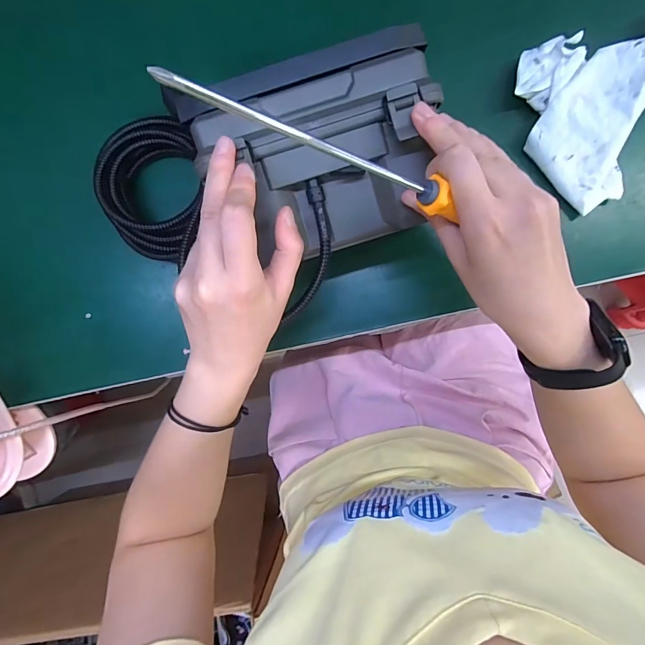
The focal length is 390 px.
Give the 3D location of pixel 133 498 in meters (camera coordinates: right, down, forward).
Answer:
(-0.161, 0.152, 0.343)

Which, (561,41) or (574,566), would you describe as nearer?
(574,566)

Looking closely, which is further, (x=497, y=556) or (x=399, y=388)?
(x=399, y=388)

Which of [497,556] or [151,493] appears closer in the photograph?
[497,556]

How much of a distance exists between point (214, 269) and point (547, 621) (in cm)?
24.7

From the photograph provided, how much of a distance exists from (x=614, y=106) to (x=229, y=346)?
0.376 meters

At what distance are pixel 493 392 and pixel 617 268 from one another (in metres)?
0.186

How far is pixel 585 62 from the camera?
327 millimetres

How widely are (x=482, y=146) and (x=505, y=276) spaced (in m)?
0.084

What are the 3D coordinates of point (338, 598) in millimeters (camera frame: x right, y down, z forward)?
(9, 149, 209)

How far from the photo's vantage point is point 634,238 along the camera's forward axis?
1.156ft

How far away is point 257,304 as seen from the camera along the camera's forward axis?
0.250 meters

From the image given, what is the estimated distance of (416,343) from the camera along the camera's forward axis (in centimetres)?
49.1

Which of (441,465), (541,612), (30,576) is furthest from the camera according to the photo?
(30,576)

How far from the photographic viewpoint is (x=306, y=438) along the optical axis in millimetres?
482

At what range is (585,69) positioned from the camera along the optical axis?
326 millimetres

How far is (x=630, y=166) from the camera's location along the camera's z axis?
13.53 inches

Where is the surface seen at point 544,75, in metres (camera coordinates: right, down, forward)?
(0.195, -0.216, 0.329)

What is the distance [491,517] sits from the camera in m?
0.239

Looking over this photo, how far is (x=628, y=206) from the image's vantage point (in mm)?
348

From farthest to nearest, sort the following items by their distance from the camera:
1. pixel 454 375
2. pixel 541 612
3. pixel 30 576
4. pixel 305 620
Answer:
1. pixel 30 576
2. pixel 454 375
3. pixel 305 620
4. pixel 541 612

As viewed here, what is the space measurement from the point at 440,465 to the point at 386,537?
182mm

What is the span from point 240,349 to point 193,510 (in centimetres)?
16.1
